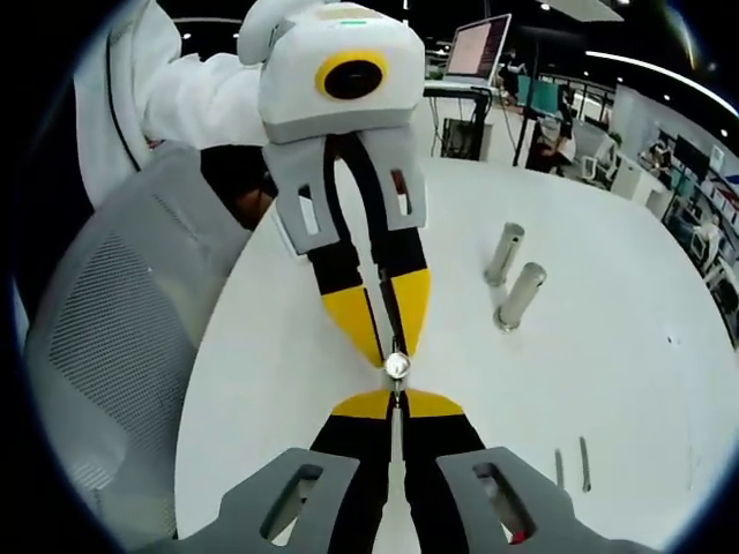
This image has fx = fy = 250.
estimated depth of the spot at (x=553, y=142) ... 155.0 cm
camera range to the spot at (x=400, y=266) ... 12.1 cm
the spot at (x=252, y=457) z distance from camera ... 12.3 cm
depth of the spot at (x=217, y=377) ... 16.3 cm
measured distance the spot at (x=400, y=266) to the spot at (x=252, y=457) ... 16.8 cm
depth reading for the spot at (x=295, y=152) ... 10.7 cm
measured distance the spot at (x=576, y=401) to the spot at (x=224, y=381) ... 30.0 cm
